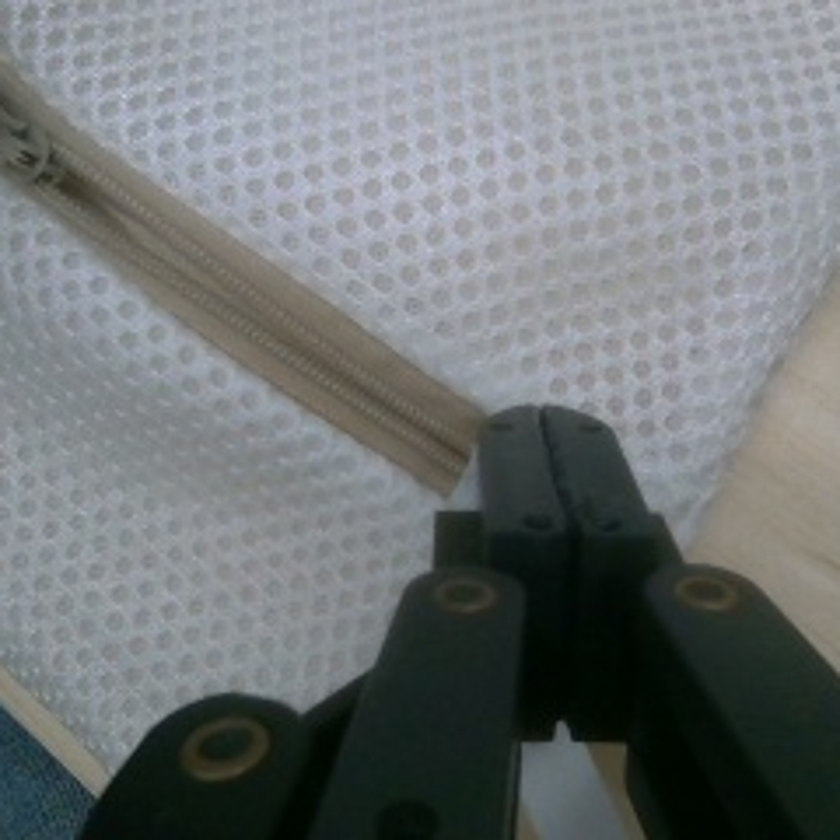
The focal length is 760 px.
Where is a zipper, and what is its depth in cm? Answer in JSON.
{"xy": [225, 288], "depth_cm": 11.5}
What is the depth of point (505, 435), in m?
0.089
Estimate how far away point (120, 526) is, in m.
0.115
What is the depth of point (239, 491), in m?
0.109
